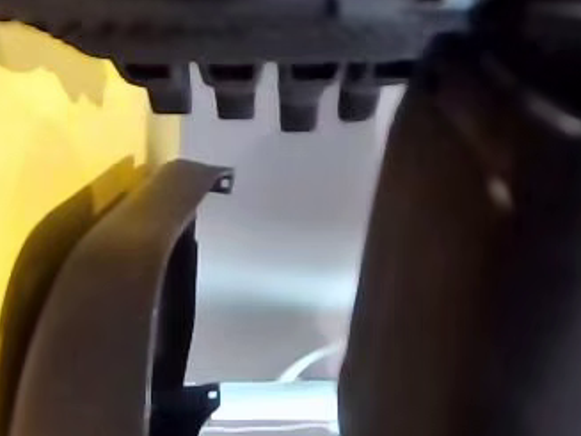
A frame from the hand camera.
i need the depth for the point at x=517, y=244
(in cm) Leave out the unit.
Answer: 4.6
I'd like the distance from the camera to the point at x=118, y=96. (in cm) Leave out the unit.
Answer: 15.2
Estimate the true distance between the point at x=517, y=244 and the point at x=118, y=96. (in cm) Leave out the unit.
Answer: 13.2
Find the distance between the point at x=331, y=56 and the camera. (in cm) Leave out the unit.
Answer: 7.5
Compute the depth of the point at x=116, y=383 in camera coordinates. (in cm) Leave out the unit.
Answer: 11.3
